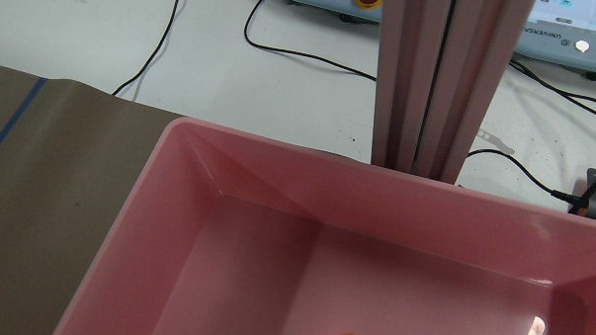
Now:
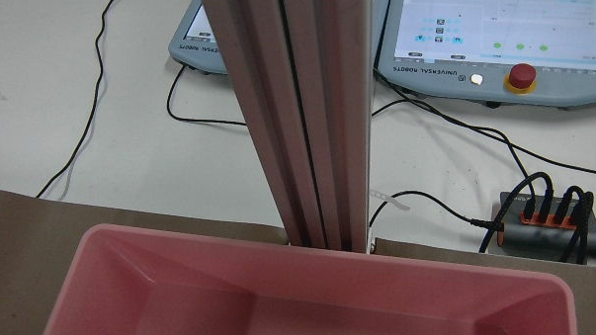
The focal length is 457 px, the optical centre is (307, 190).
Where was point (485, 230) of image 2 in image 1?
[568, 204]
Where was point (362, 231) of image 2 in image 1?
[457, 168]
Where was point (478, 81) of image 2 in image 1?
[583, 49]
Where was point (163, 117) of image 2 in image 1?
[239, 41]
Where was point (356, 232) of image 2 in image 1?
[450, 169]
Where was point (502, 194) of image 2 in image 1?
[590, 170]
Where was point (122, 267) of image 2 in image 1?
[195, 168]
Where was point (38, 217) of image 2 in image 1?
[110, 114]
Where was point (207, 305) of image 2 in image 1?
[271, 225]
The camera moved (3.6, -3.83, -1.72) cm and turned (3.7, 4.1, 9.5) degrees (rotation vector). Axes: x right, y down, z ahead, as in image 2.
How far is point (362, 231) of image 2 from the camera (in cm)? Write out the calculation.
Match in image 1: (457, 168)
Lens distortion: small
With the camera's turn undone = (457, 168) rotated by (-3.7, -4.1, -9.5) degrees = (418, 176)
Disparity in x = 418 − 362 = 56 px
Pixels from centre = 418 − 307 = 111 px
Depth = (focal length × move right − pixels from centre × move ahead) ÷ disparity = (457 × 3.6 − 111 × (-1.72)) ÷ 56 = (1645.2 − (-190.92)) ÷ 56 = 1836.12 ÷ 56 = 32.8 cm
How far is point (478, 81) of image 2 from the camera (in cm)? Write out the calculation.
Match in image 1: (583, 49)
Lens distortion: small
With the camera's turn undone = (583, 49) rotated by (-3.7, -4.1, -9.5) degrees = (513, 47)
Disparity in x = 513 − 478 = 35 px
Pixels from centre = 513 − 307 = 206 px
Depth = (focal length × move right − pixels from centre × move ahead) ÷ disparity = (457 × 3.6 − 206 × (-1.72)) ÷ 35 = (1645.2 − (-354.32)) ÷ 35 = 1999.52 ÷ 35 = 57.1 cm
